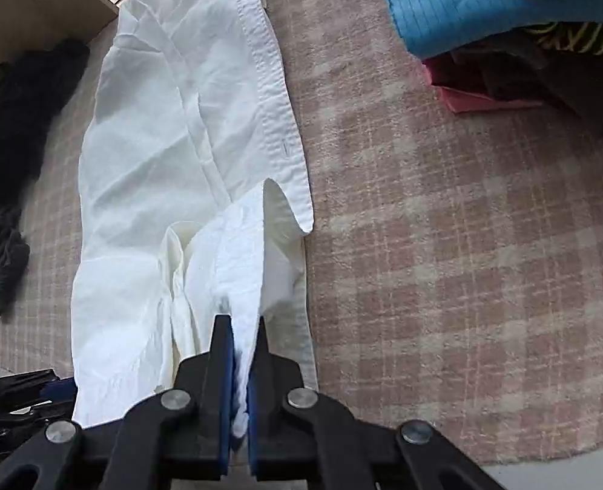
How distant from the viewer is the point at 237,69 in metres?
0.262

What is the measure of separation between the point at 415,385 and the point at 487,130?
0.136m

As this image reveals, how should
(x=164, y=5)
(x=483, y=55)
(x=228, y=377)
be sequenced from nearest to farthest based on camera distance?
(x=228, y=377), (x=483, y=55), (x=164, y=5)

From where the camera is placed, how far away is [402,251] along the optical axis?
0.629 ft

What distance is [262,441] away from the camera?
0.072 metres

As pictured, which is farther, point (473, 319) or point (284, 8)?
point (284, 8)

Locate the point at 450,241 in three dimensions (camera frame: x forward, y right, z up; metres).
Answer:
(0.179, 0.076, 0.001)

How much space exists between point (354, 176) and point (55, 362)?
0.417 m

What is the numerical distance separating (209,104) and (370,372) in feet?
0.724

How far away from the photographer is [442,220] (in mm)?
183

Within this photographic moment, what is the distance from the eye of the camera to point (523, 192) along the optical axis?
161 millimetres

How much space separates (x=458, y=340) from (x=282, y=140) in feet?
0.534

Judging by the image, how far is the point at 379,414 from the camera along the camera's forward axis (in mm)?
182

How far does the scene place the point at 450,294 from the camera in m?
0.175

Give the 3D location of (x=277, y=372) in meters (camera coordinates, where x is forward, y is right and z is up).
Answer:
(0.095, -0.006, -0.034)

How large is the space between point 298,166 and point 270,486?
20.8 cm

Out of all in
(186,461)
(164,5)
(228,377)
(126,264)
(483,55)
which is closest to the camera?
(186,461)

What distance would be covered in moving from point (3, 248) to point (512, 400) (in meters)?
0.687

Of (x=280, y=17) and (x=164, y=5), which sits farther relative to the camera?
(x=164, y=5)

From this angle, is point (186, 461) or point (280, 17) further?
point (280, 17)

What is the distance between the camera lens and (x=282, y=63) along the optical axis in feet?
0.813

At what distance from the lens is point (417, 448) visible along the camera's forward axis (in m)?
0.067

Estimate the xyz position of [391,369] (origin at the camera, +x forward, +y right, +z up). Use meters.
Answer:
(0.184, 0.049, -0.065)
